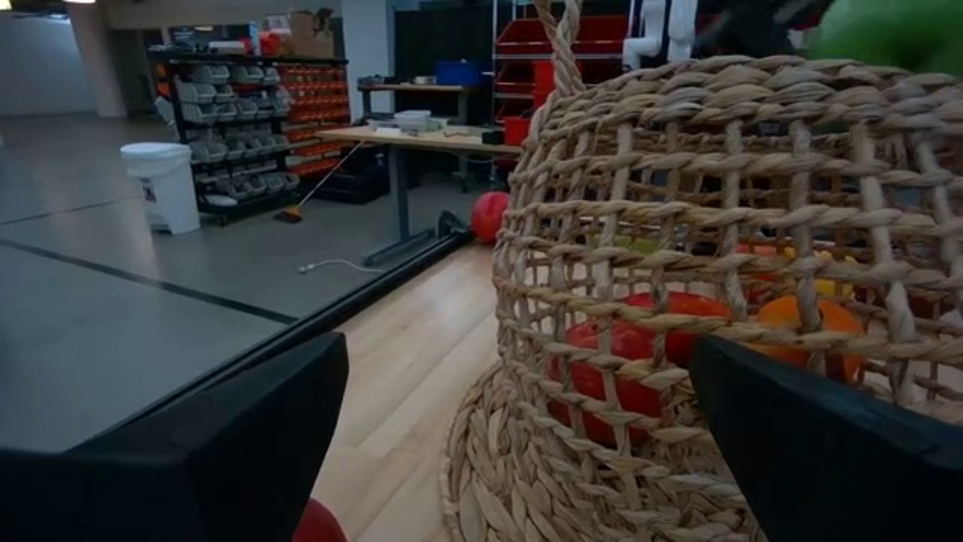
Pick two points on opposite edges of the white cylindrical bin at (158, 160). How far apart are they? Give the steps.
Physical size ~ 51.4 cm
Edges: (154, 143), (165, 229)
Apparent size = sqrt((165 - 154)**2 + (229 - 143)**2) = 87 px
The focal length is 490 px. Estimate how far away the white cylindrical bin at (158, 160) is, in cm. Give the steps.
Depth = focal length * physical size / apparent size = 490 * 51.4 / 87 = 289.5 cm
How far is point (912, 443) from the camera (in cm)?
6.1
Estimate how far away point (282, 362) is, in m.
0.09
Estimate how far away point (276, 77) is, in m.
3.54
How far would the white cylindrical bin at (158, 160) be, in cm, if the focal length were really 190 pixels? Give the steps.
Depth = focal length * physical size / apparent size = 190 * 51.4 / 87 = 112.3 cm
